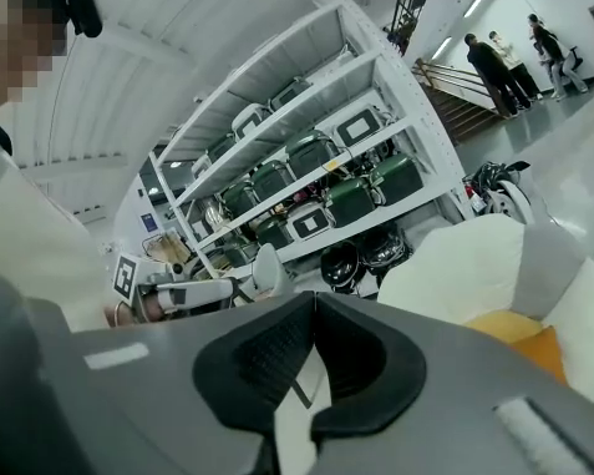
Can you measure the spot at pixel (231,172) to the spot at pixel (217,136)?
a: 678 millimetres
b: 1027 millimetres
c: 448 millimetres
c
I need to know which is nearer the camera, the spot at pixel (338,47) or the spot at pixel (417,298).
a: the spot at pixel (338,47)
b: the spot at pixel (417,298)
b
How far off is the spot at pixel (161,158) from the spot at pixel (374,197)?
a: 1781 millimetres
b: 918 millimetres
c: 473 millimetres
a
For this image, is the camera closer to the spot at pixel (231,172) or not, when compared with the spot at pixel (442,257)?
a: No
b: Yes
a
Which of these two is further from the camera: the spot at pixel (161,158), the spot at pixel (374,197)?
a: the spot at pixel (374,197)
b: the spot at pixel (161,158)
b
Give me the range from the camera to the spot at pixel (217,136).
a: 1594 millimetres
b: 915 millimetres
a
